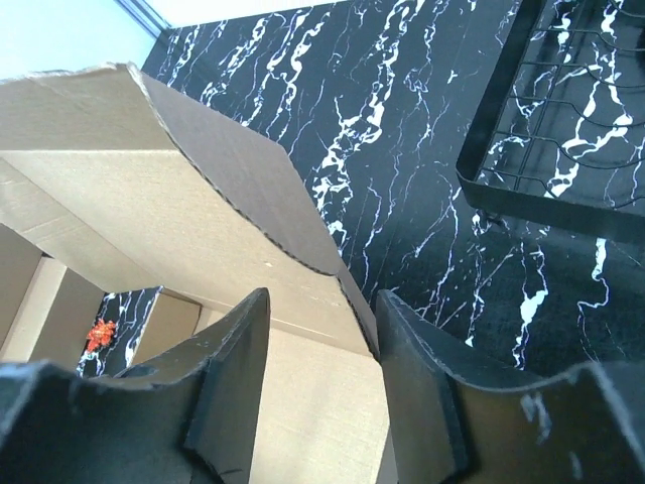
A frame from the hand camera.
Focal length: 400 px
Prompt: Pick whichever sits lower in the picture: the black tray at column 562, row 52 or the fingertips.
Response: the fingertips

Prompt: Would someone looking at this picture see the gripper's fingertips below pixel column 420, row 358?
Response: no

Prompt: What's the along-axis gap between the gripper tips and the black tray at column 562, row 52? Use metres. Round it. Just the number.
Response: 0.28

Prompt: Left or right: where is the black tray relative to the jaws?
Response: right

